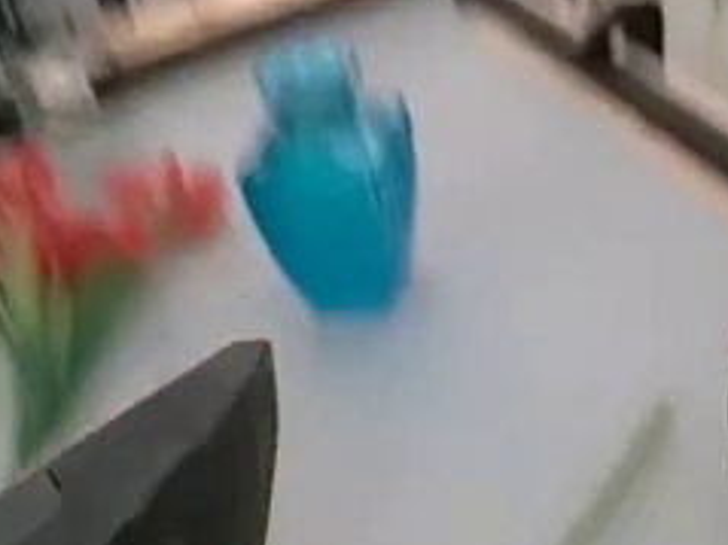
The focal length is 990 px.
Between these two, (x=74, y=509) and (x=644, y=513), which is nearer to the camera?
(x=74, y=509)

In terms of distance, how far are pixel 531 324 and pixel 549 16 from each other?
305 mm

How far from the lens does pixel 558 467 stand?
41.5 centimetres

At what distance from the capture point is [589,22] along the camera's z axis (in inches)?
26.40

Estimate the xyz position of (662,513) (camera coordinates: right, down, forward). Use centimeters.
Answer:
(11.8, 9.5, 38.8)

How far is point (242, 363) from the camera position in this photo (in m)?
0.098

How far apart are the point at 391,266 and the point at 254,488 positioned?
0.387 metres

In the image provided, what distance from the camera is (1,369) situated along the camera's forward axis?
0.533 meters

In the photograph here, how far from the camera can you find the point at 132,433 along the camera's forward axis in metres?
0.081

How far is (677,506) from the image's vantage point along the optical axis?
1.278 feet

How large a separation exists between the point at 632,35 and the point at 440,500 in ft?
1.260

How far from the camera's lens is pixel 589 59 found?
25.91 inches

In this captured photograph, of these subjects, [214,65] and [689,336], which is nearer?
[689,336]

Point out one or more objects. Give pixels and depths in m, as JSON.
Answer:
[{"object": "blue vase", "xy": [333, 181], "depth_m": 0.444}]

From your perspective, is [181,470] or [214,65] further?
[214,65]

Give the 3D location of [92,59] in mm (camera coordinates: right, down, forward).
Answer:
(-211, -167, 775)

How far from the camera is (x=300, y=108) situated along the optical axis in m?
0.443

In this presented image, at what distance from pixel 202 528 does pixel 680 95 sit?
1.862 ft
